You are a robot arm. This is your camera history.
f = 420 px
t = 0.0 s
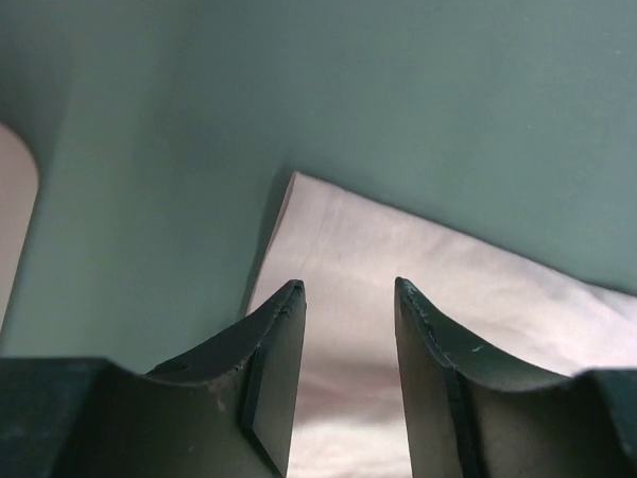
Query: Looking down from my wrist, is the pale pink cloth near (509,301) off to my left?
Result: Nope
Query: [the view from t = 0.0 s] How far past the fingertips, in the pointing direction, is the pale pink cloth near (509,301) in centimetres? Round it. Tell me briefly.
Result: Looks like 5 centimeters.
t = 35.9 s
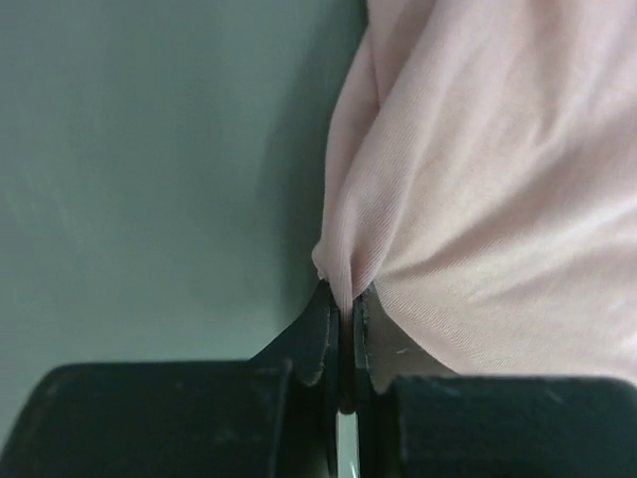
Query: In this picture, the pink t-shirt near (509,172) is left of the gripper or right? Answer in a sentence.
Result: That's right.
